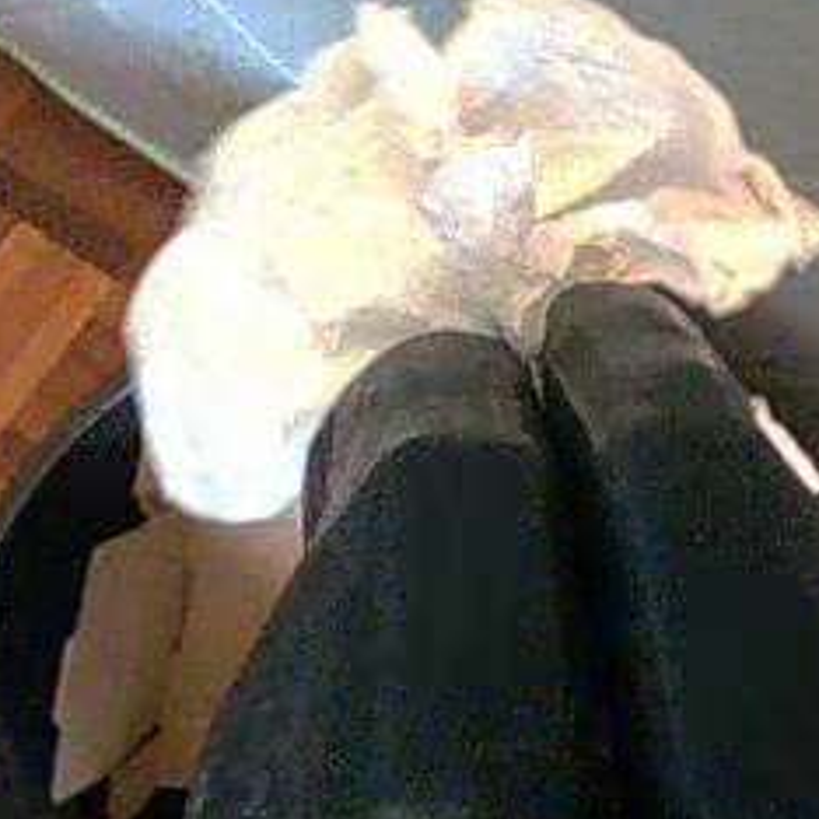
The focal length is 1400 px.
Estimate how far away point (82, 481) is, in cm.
43.1
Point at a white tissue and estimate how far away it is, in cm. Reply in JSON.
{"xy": [428, 187], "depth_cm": 10.9}
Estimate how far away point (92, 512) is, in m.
0.445
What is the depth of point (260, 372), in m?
0.111
